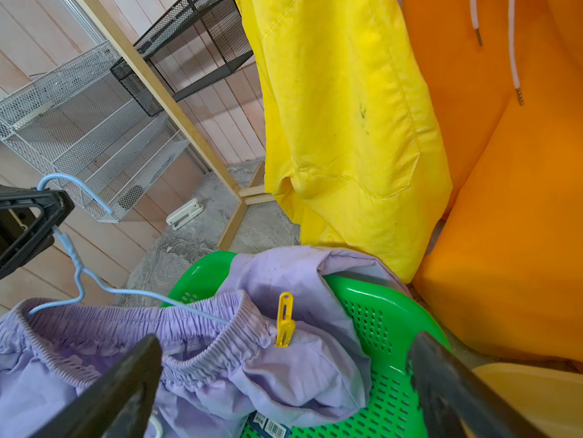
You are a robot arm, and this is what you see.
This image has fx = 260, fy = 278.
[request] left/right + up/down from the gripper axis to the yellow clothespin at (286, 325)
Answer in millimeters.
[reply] The in-plane displacement from the gripper axis to the yellow clothespin at (286, 325) amounts to 3 mm to the left and 119 mm down.
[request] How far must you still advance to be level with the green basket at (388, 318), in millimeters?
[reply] 115 mm ahead.
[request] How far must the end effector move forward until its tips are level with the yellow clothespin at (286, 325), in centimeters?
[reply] The yellow clothespin at (286, 325): 10.7 cm.
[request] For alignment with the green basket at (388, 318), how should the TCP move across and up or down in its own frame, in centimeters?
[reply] To center the green basket at (388, 318) on the tool axis, the gripper moves 9.4 cm to the right and 12.0 cm down.
